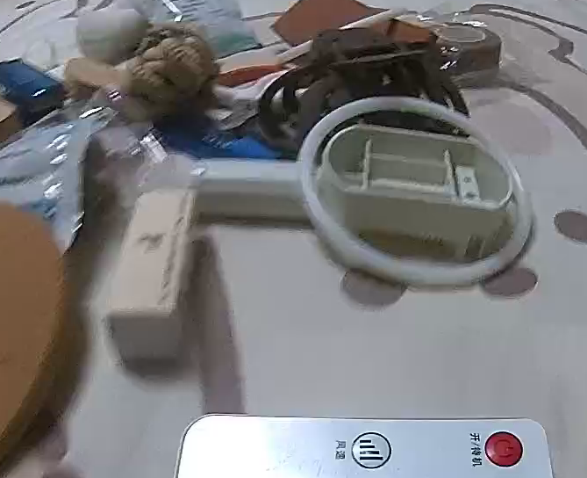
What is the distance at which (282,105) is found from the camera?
0.740 feet

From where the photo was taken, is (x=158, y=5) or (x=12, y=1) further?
(x=12, y=1)

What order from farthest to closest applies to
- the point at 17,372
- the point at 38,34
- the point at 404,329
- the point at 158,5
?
the point at 38,34, the point at 158,5, the point at 404,329, the point at 17,372

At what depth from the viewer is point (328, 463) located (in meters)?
0.108

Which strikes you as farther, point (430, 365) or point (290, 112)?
point (290, 112)

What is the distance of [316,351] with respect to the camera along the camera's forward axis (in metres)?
0.143

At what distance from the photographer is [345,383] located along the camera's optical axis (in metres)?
0.134

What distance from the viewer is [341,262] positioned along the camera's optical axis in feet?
0.560

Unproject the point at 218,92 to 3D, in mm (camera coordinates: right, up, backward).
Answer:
(-39, 75, -267)

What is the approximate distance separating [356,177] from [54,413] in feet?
0.399

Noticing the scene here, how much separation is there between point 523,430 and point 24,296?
0.134m

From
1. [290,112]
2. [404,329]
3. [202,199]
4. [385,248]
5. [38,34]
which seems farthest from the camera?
[38,34]

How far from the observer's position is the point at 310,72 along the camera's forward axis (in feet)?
0.702

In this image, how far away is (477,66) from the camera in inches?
10.95

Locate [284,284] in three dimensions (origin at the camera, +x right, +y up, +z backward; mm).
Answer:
(-3, -14, -165)

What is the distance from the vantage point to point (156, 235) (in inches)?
6.17

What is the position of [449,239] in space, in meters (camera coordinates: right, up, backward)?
(0.049, 0.001, -0.168)

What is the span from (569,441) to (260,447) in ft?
0.249

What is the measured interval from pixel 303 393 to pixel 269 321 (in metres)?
0.027

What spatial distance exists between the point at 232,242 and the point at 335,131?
55 millimetres

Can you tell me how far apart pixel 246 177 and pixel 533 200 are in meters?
0.109

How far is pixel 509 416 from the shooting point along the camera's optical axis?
12.2cm

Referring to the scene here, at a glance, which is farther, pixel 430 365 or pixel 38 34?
pixel 38 34
